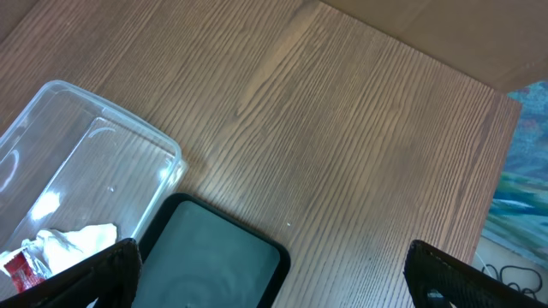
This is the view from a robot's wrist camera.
1. How far is the crinkled red snack wrapper from the end effector fingertips? Roughly is fine.
Estimated at 0.44 metres.
